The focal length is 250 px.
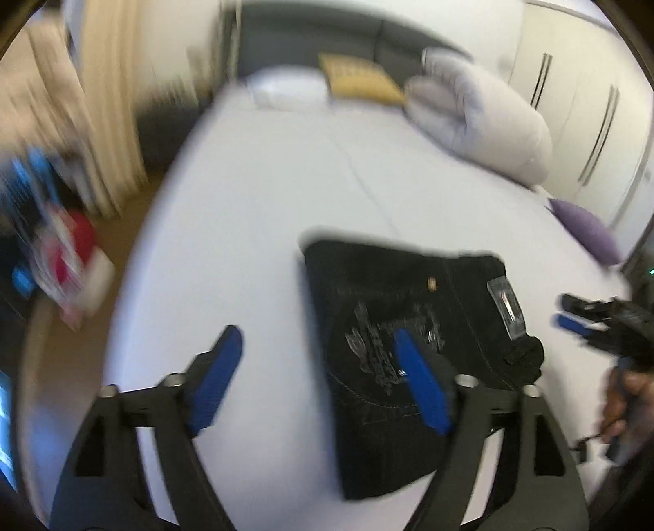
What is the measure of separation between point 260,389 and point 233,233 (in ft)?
0.720

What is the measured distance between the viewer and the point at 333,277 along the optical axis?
263 millimetres

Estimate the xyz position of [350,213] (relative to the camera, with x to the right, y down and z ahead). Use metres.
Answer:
(0.051, -0.089, 0.410)

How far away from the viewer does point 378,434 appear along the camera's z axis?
0.161 meters

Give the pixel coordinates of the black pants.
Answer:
(410, 323)

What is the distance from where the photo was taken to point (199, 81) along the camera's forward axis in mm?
1229

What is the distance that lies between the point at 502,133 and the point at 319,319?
3.059ft

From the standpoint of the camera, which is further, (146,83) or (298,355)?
(146,83)

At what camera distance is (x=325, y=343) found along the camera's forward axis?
8.58 inches

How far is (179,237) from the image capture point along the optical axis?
0.317 meters

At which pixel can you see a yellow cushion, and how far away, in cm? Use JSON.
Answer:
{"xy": [359, 79], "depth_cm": 102.8}

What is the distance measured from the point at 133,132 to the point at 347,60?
1408 millimetres

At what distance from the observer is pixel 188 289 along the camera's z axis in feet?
0.845

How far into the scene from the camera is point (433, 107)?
0.931m

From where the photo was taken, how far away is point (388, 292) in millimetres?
259

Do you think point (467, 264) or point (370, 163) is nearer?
point (467, 264)

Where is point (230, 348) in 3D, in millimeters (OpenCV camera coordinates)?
(-37, 34, 97)

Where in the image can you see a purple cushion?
(584,233)

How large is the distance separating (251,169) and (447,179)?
0.539m

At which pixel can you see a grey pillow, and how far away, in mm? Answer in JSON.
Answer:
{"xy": [482, 122], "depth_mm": 628}

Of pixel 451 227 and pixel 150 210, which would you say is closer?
pixel 451 227
